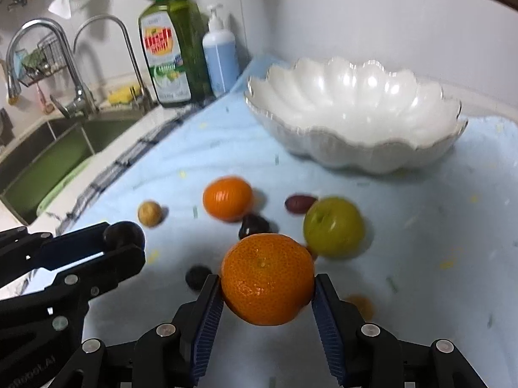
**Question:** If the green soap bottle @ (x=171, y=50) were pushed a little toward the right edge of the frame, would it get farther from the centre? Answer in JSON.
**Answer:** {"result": "no"}

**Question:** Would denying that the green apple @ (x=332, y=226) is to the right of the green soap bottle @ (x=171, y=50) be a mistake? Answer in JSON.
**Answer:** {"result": "yes"}

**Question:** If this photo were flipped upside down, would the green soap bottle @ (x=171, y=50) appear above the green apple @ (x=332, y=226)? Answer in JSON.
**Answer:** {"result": "no"}

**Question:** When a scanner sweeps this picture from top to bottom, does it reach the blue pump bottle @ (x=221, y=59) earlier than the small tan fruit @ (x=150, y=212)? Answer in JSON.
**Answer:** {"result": "yes"}

